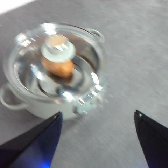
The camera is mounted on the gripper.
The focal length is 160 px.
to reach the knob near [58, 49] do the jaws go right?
No
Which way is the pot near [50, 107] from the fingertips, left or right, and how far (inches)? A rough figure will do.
For the pot near [50, 107]: 4 inches to the left.
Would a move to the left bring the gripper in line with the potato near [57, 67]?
Yes
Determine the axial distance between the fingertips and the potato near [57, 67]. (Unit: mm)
Looks like 299 millimeters.
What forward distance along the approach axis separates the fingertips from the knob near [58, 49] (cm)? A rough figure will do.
Approx. 24 centimeters.
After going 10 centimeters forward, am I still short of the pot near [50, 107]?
Yes
